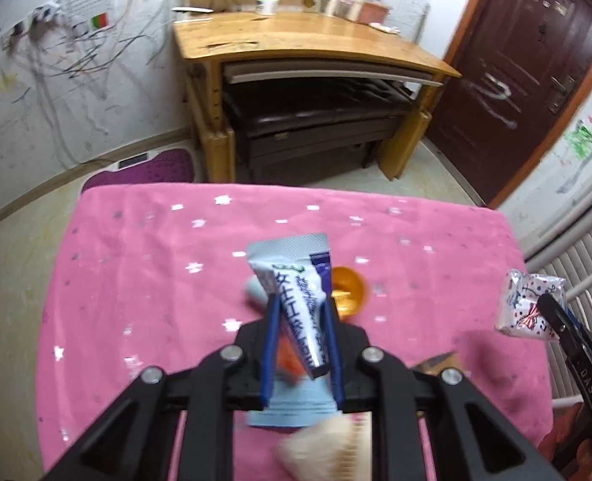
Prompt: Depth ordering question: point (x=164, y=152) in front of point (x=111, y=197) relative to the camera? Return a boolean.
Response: false

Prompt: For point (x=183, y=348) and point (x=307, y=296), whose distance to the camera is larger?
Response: point (x=183, y=348)

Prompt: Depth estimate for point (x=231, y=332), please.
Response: ~0.187 metres

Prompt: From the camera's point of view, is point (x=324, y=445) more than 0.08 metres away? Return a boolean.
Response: true

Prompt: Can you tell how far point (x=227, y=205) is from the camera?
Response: ~0.244 metres

